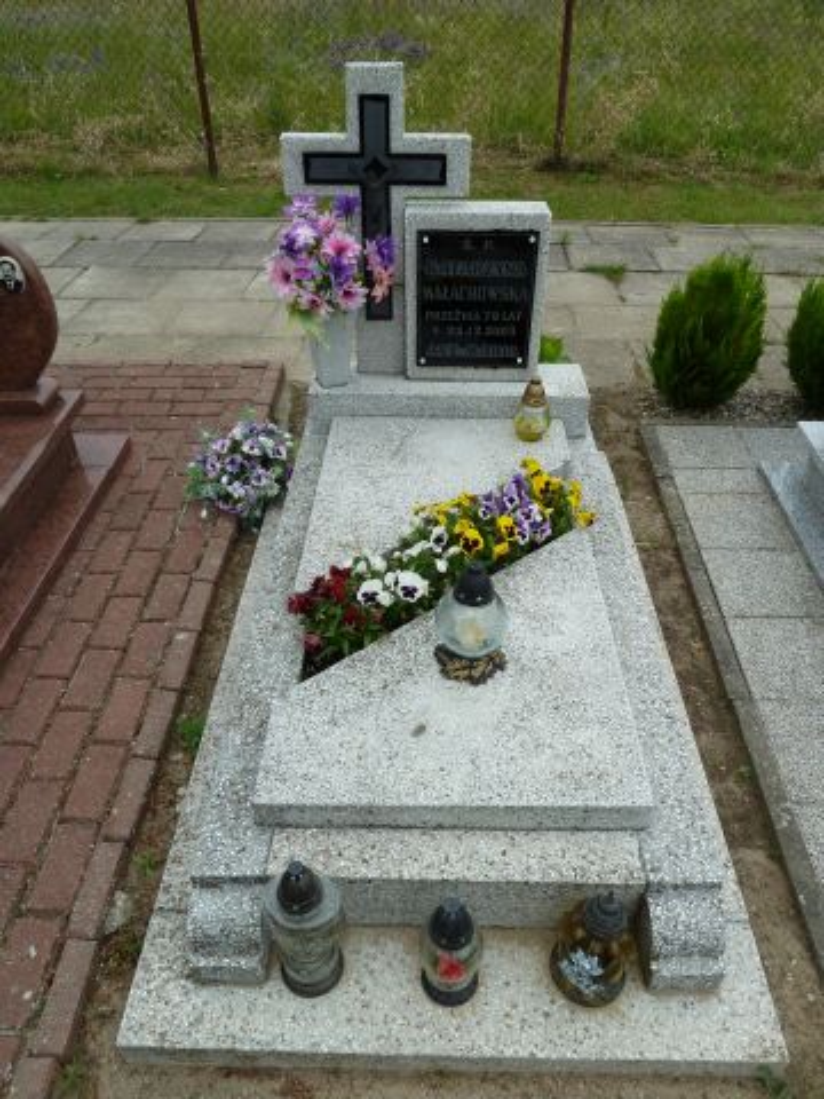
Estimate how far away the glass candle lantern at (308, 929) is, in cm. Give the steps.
Opposite edges: (291, 861), (324, 994)
Actual span ≈ 23.1 cm
Span in pixels = √((324 - 291)² + (994 - 861)²) = 137 px
Focal length ≈ 790 px
Distance = focal length · actual span / span in pixels = 790 · 23.1 / 137 = 133.2 cm
